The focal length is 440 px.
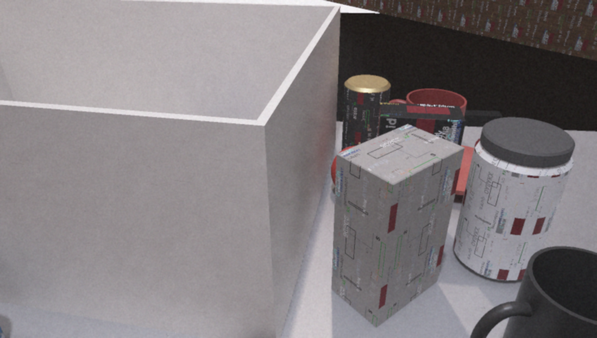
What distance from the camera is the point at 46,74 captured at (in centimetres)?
76.6

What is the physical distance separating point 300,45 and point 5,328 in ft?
1.619

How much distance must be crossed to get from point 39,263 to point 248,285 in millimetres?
198

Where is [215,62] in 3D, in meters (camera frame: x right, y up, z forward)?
(-0.130, 0.167, 0.691)

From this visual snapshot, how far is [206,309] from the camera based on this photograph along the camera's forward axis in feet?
1.261

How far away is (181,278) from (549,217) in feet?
1.131

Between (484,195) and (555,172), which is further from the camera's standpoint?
(484,195)

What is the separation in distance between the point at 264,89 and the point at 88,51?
0.989 feet

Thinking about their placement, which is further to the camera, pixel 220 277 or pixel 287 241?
pixel 287 241

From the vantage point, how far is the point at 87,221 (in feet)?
1.177

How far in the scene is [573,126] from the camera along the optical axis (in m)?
2.251

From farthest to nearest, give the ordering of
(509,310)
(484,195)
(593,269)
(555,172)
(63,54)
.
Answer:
(63,54) → (484,195) → (555,172) → (593,269) → (509,310)

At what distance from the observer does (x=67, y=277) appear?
401mm

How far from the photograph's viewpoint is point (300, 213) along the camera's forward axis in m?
0.449

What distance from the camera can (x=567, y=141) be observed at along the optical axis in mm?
404

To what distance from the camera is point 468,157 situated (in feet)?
2.171

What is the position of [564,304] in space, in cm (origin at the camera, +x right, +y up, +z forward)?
(21.8, -11.1, 36.0)
